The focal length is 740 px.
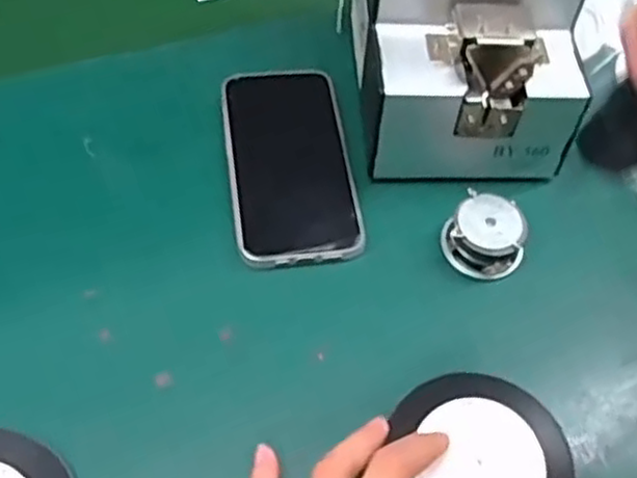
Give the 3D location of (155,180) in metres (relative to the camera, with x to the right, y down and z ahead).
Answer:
(-0.098, -0.036, 0.470)

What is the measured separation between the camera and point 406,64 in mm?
424

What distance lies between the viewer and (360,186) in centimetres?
46.5

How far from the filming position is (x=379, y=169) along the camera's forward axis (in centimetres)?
46.6

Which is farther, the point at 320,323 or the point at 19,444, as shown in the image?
the point at 320,323

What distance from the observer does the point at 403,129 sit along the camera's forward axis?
45.2 cm

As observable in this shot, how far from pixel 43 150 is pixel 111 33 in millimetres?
282

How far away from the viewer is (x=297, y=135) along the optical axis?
47.8 centimetres

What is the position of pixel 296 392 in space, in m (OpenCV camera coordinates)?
(-0.011, 0.082, 0.400)

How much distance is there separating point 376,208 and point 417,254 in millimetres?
38

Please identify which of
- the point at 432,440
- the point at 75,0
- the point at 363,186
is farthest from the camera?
the point at 75,0

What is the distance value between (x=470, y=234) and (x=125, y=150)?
0.222 meters

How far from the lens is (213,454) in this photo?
38.0 centimetres

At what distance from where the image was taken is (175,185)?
0.467m

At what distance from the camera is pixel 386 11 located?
43.0 cm

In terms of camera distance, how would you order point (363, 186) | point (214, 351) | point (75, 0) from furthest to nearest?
point (75, 0), point (363, 186), point (214, 351)

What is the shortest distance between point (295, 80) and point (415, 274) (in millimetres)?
161

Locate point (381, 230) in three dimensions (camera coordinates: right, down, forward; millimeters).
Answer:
(40, -5, 452)

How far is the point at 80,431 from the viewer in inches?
14.89

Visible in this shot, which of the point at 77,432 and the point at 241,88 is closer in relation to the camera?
the point at 77,432

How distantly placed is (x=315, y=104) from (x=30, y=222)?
0.186 metres

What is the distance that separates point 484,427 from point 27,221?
28.2 centimetres

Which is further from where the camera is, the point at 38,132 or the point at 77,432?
the point at 38,132
